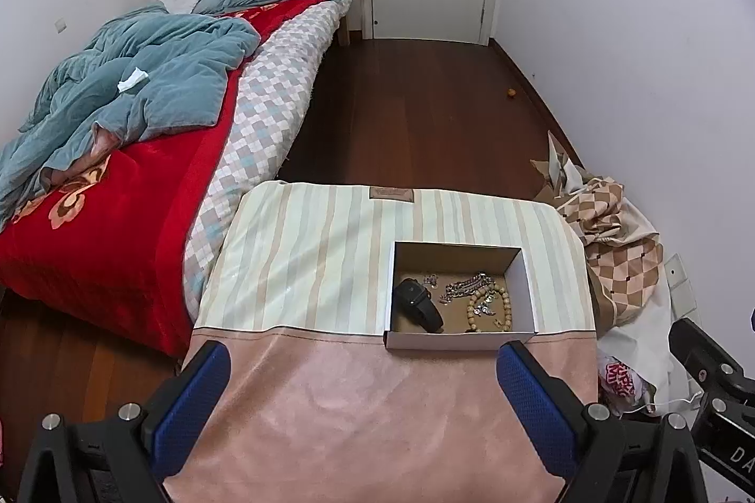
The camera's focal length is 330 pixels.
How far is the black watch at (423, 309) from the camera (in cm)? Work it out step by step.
Actual size ≈ 7.7 cm
Edges: (398, 284), (441, 327)
Apparent size = √((441 - 398)² + (327 - 284)²) = 61 px
Distance = focal length · actual size / apparent size = 330 · 7.7 / 61 = 41.7 cm
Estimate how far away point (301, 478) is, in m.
0.308
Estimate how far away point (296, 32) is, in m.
0.978
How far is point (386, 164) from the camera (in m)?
1.230
